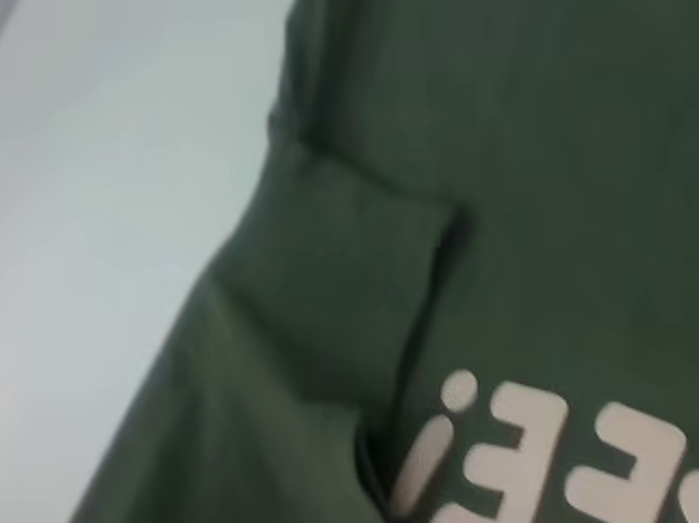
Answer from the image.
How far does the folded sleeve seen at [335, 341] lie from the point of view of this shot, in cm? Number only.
46.6
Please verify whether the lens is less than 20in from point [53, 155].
no
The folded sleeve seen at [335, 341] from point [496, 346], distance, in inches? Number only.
2.8
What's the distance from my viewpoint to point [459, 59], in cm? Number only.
49.2
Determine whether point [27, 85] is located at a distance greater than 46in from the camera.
no
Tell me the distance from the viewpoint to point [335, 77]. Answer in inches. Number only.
21.2
